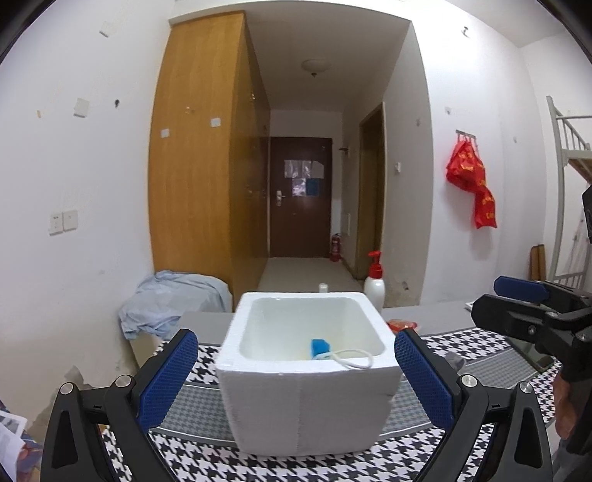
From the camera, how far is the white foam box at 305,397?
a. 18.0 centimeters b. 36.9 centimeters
a
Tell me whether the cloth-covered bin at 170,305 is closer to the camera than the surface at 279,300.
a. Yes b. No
b
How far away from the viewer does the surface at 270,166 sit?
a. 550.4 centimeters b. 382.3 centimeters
b
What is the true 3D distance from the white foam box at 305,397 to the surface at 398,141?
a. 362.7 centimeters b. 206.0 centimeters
b
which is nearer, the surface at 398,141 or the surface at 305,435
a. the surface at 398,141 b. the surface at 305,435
b
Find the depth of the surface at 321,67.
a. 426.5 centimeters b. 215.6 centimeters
b
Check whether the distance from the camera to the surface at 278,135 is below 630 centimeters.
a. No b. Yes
b
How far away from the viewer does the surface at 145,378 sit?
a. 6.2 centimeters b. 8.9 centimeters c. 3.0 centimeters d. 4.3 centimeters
a
